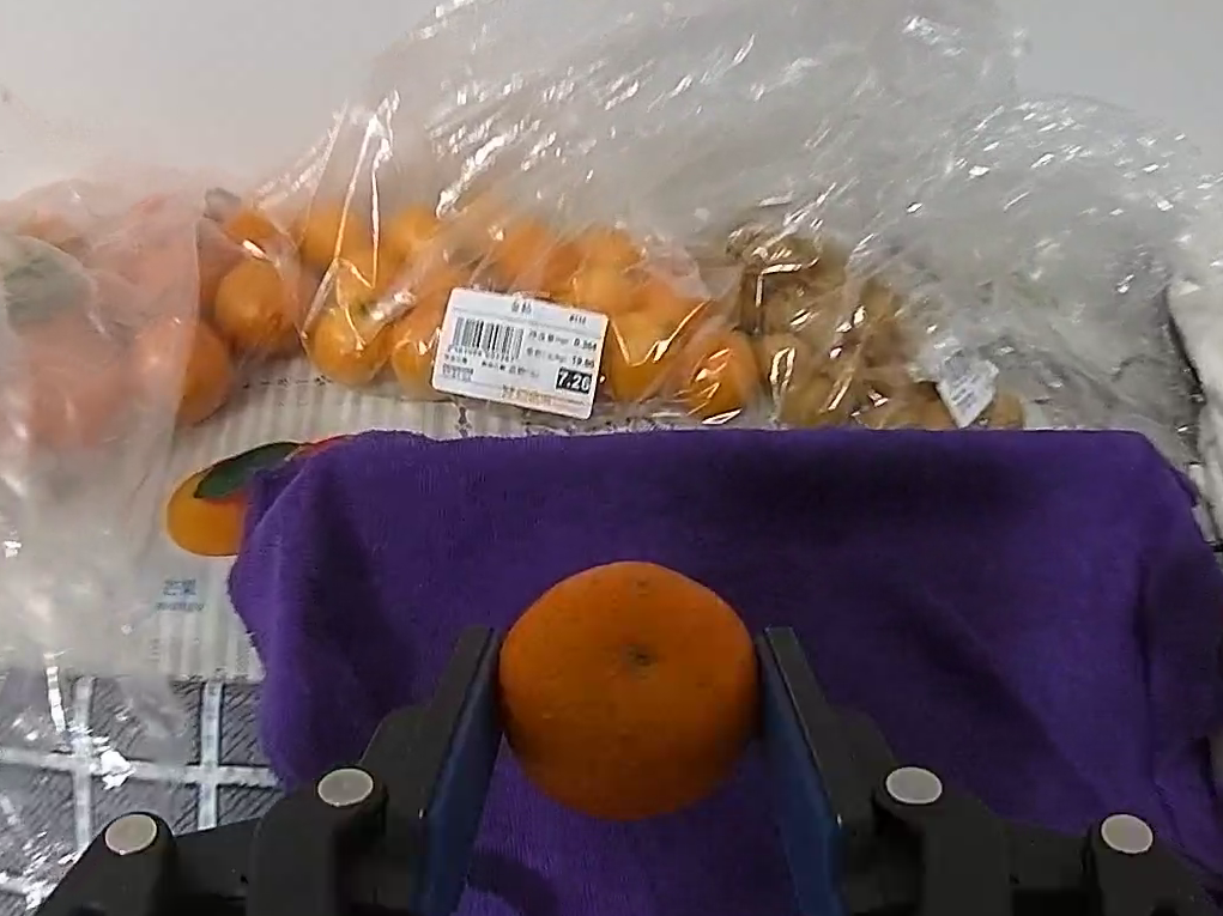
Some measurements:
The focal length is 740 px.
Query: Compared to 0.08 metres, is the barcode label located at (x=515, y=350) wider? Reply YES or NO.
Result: NO
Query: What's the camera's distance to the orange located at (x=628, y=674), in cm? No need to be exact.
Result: approximately 10 centimetres
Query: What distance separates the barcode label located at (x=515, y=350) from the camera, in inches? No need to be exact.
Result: approximately 10 inches
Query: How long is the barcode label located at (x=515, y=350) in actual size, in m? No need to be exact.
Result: approximately 0.06 metres
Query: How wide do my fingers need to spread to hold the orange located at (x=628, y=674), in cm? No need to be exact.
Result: approximately 4 centimetres
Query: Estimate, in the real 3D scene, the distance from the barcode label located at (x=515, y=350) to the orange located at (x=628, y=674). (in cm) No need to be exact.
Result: approximately 17 centimetres
